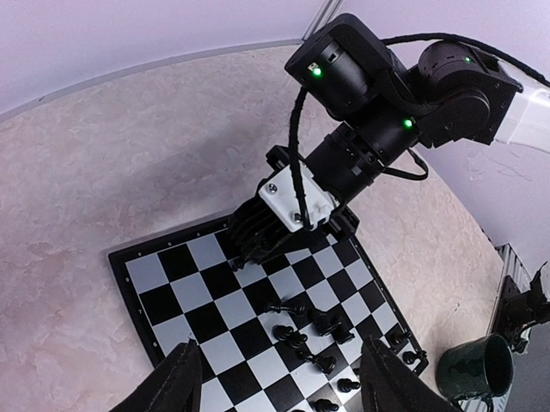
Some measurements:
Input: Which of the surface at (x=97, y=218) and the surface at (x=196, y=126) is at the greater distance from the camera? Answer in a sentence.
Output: Of the surface at (x=97, y=218) and the surface at (x=196, y=126), the camera is farther from the surface at (x=196, y=126).
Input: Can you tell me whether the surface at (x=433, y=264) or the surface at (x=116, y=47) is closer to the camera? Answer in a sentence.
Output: Between the surface at (x=433, y=264) and the surface at (x=116, y=47), the one that comes first in depth is the surface at (x=116, y=47).
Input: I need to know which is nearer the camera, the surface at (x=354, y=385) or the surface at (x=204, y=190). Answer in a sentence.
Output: Of the surface at (x=354, y=385) and the surface at (x=204, y=190), the one in front from the camera's view is the surface at (x=354, y=385).
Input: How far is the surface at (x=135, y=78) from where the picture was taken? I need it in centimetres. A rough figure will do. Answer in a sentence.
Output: The range from the camera to the surface at (x=135, y=78) is 40 centimeters.
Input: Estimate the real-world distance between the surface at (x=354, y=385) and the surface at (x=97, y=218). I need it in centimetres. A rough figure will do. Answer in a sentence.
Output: The real-world distance between the surface at (x=354, y=385) and the surface at (x=97, y=218) is approximately 32 centimeters.
